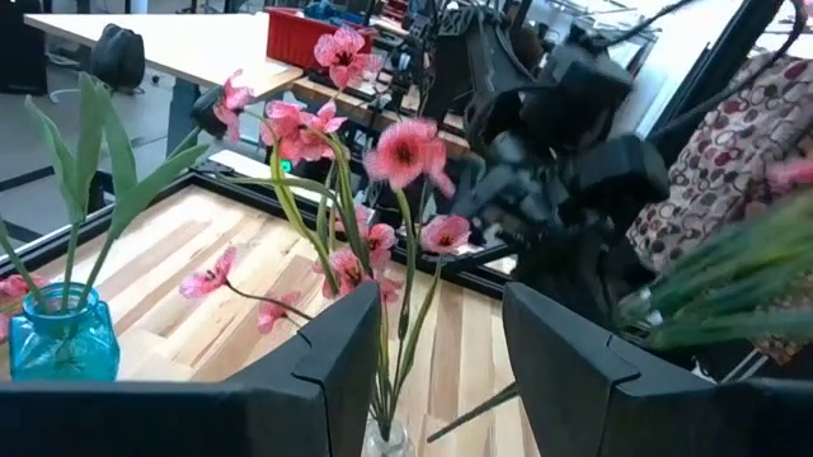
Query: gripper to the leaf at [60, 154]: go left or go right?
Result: Left.
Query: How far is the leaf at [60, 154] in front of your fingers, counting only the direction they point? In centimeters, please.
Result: Approx. 22.7 centimeters.
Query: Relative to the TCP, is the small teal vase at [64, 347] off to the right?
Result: No.
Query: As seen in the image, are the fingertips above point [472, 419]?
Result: Yes.
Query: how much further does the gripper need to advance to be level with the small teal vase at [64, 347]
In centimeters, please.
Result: Approx. 17.5 centimeters.
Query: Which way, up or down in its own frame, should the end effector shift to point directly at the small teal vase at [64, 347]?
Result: Down.
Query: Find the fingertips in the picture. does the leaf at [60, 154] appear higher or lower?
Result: Higher.
